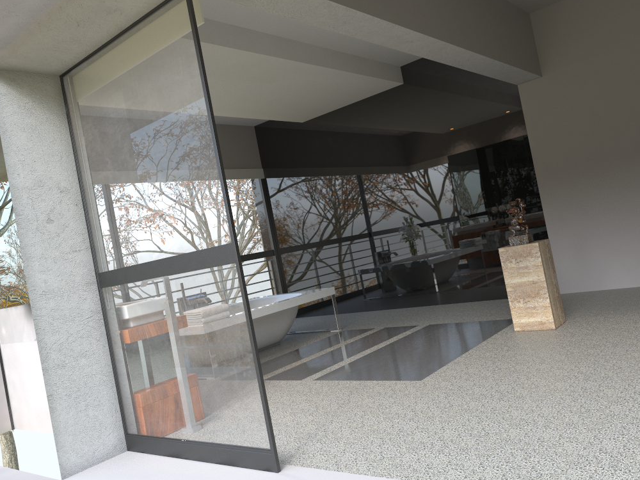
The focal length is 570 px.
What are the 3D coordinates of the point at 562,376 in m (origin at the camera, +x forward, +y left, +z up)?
(3.25, -1.38, -0.78)

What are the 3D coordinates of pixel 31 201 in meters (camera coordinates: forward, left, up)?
(3.20, 1.64, 0.22)

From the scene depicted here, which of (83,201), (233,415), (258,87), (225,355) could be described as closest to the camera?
(225,355)

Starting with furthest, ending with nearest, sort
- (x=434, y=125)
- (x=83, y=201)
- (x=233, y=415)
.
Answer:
(x=434, y=125) > (x=83, y=201) > (x=233, y=415)

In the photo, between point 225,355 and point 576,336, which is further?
point 576,336

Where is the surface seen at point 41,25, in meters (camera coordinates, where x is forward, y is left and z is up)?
(2.78, 1.37, 1.05)

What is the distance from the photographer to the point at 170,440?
10.3 feet

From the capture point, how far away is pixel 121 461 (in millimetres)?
3248

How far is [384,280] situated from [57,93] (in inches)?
196

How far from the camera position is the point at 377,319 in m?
6.89

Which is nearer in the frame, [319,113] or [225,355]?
[225,355]

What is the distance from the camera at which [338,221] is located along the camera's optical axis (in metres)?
7.89

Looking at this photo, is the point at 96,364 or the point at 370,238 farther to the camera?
the point at 370,238

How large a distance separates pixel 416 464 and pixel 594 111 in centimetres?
465

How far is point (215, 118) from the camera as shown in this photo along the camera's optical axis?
778 cm

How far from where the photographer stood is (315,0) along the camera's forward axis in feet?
10.1

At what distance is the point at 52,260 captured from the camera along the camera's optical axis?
10.7 feet

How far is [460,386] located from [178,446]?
1.67 metres

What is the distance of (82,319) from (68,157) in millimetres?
976

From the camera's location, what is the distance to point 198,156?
3.89m

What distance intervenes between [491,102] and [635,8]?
160 centimetres

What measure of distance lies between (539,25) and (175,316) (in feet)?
17.8

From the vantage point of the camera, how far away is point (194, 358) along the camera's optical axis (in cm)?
175
